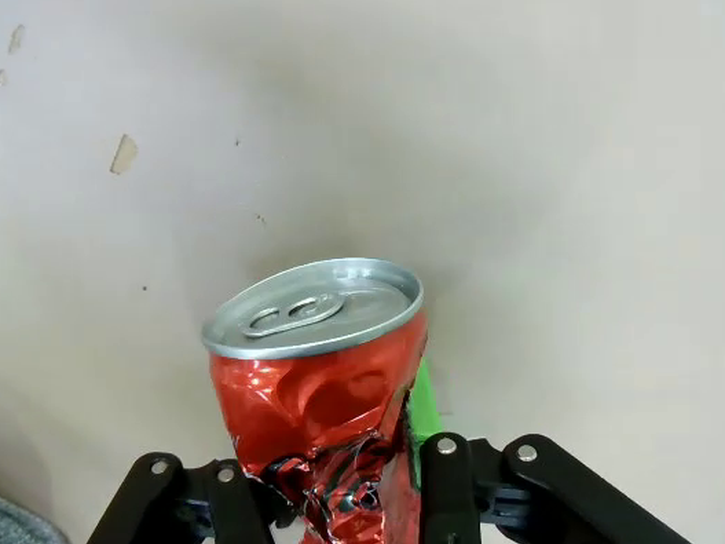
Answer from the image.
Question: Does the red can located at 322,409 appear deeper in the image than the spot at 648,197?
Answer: no

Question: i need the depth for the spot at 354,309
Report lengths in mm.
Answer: 128 millimetres

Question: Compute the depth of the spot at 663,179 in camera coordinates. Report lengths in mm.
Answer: 164 millimetres

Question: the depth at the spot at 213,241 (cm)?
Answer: 15 centimetres

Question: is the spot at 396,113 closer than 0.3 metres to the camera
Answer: yes

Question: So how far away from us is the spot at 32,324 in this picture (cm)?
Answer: 15 centimetres

